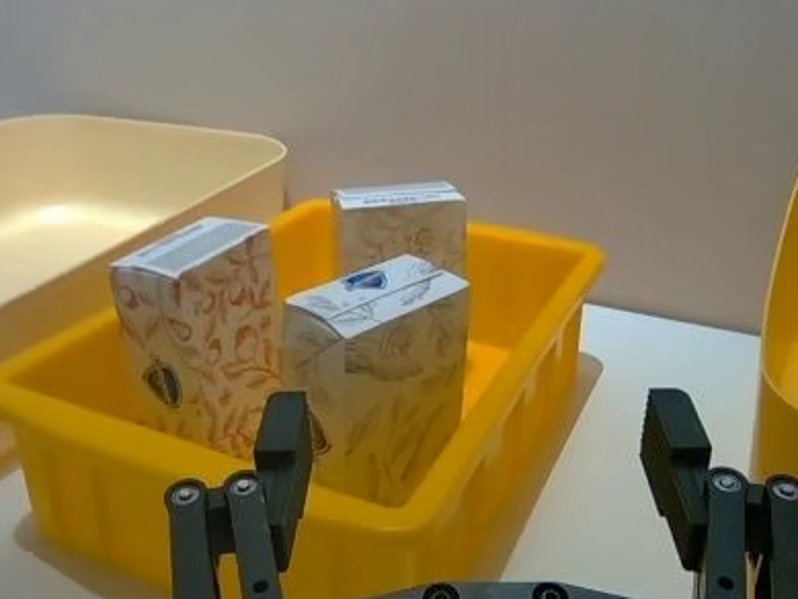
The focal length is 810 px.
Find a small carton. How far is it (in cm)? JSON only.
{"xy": [374, 343], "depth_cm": 27.0}
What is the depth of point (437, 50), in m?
0.51
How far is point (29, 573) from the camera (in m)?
0.30
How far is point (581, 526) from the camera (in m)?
0.34
